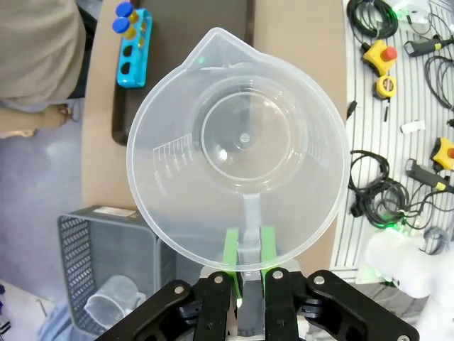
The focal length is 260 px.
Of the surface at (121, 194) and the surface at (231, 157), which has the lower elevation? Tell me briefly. The one that's lower is the surface at (121, 194).
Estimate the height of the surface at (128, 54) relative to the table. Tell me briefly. Measured up from the table, the surface at (128, 54) is at 5.0 centimetres.
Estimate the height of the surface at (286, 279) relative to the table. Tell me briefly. The surface at (286, 279) is 43.6 centimetres above the table.
